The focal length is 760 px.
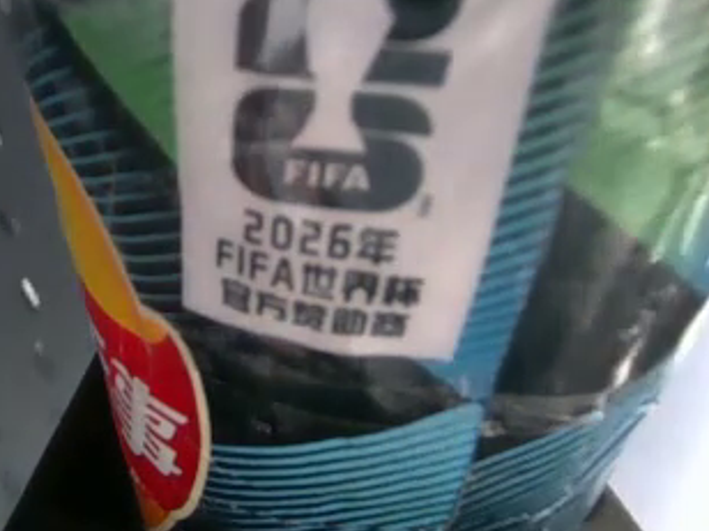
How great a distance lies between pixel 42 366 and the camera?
192 mm

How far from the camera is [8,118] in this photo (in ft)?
0.516

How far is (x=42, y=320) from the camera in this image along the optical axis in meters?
0.187

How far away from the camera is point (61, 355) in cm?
19.8

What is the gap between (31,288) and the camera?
0.178m

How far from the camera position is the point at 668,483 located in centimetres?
33.4

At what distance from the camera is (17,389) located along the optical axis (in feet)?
0.597
